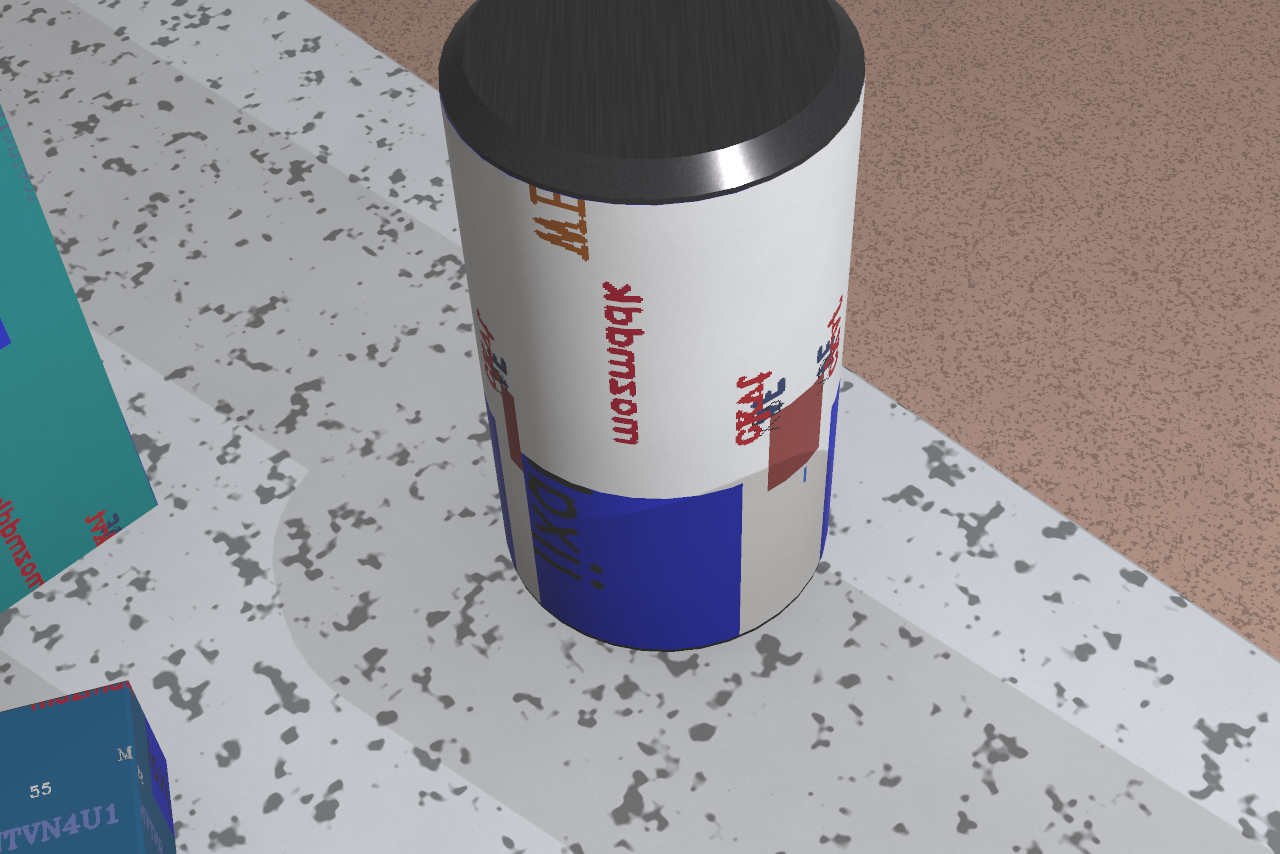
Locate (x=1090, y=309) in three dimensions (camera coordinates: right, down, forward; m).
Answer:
(0.332, -0.087, 1.237)

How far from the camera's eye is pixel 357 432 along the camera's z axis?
369 mm

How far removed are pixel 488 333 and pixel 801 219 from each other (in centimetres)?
5.9

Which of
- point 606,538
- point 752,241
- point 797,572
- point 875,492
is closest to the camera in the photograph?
point 752,241

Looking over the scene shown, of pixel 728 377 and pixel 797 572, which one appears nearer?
pixel 728 377

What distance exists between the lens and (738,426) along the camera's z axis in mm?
278

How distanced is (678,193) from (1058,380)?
99.6 centimetres

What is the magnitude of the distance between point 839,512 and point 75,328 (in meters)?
0.156

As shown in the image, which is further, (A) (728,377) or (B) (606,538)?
(B) (606,538)

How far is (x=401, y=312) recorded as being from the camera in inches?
15.48

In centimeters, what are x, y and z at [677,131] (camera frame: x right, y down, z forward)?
(0.5, -4.3, 24.1)

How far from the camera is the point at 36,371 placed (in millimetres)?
312

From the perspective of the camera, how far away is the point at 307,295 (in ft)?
1.306

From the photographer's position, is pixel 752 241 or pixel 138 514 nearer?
pixel 752 241

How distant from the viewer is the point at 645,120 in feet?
0.798

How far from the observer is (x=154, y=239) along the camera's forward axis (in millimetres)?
413

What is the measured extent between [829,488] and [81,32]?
0.273m

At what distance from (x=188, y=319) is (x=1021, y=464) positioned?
832 millimetres

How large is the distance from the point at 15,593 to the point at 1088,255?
1059mm

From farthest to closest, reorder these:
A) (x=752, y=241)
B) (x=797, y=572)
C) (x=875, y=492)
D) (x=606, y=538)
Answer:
(x=875, y=492) > (x=797, y=572) > (x=606, y=538) > (x=752, y=241)

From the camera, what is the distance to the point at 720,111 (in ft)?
0.801

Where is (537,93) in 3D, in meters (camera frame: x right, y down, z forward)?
(-0.015, -0.049, 0.248)

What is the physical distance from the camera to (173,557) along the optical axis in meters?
0.347
